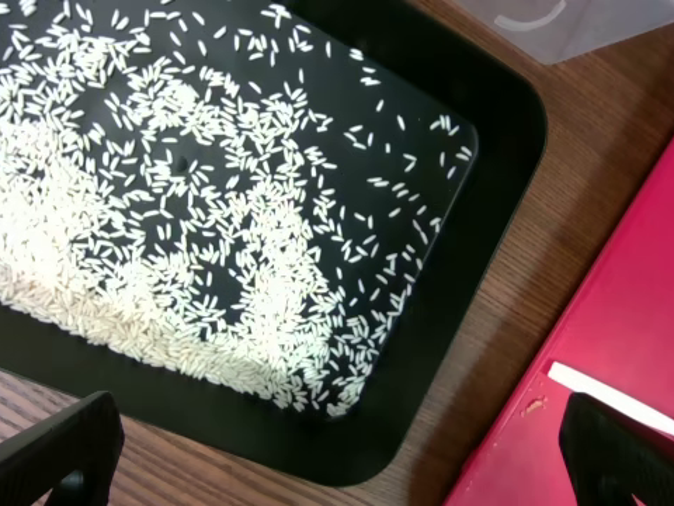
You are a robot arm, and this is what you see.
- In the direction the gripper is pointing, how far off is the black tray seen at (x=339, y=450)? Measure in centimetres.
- 7.6 centimetres
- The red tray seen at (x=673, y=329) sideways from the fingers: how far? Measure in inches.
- Right 7.5 inches
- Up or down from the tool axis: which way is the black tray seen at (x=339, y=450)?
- Down
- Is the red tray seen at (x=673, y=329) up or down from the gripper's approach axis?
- Down
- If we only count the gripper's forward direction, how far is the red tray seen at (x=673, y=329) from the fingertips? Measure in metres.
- 0.144 metres
